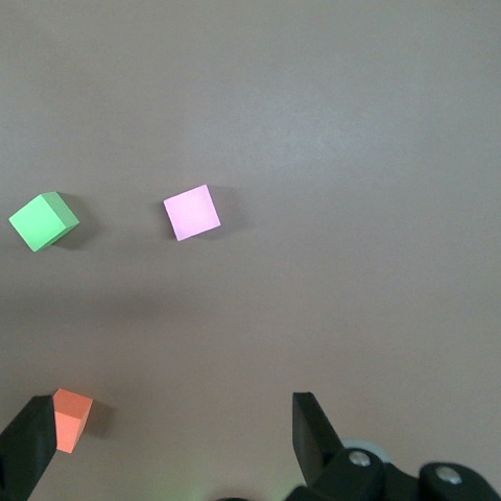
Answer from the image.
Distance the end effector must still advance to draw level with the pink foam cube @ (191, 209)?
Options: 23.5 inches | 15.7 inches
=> 15.7 inches
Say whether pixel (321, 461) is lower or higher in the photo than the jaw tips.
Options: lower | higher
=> lower
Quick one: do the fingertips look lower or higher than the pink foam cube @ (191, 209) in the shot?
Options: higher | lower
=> lower
